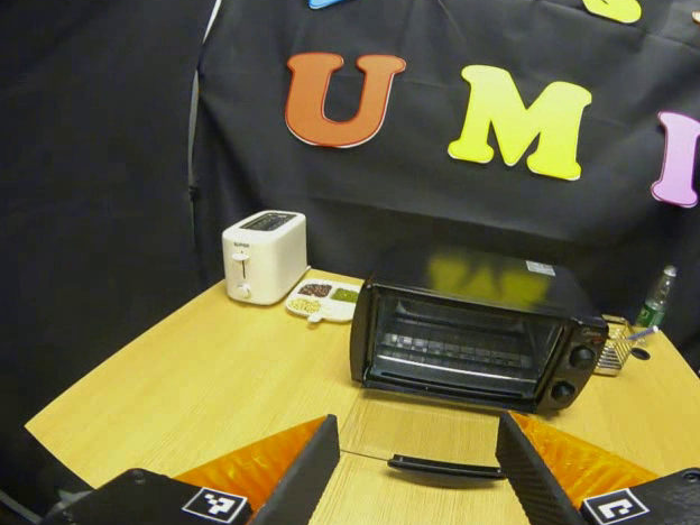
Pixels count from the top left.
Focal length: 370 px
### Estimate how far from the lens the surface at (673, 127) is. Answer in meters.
roughly 0.548 meters

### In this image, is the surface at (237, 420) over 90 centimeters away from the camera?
no

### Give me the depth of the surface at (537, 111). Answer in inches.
roughly 26.7 inches

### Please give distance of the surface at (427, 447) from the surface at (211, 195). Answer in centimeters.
roughly 85.6 centimeters

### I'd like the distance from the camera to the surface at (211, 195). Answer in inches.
roughly 36.3 inches

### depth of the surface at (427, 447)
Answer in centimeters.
roughly 38.0 centimeters

